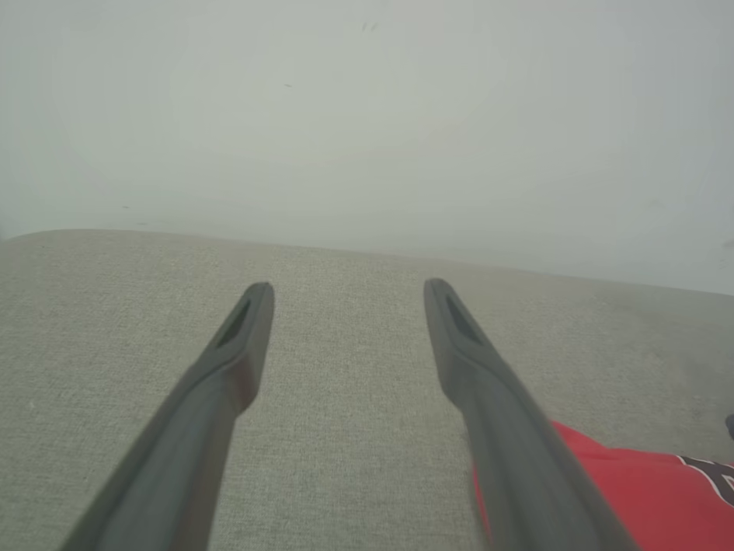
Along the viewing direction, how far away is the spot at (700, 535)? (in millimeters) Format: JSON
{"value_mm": 203}
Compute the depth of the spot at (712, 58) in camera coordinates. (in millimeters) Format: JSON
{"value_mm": 533}
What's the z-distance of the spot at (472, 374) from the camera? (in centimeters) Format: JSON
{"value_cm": 7.6}
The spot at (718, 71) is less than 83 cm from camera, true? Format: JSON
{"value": true}
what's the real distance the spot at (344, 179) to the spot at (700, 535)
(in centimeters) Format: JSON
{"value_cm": 57.3}
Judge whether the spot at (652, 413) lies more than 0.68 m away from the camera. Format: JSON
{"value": false}
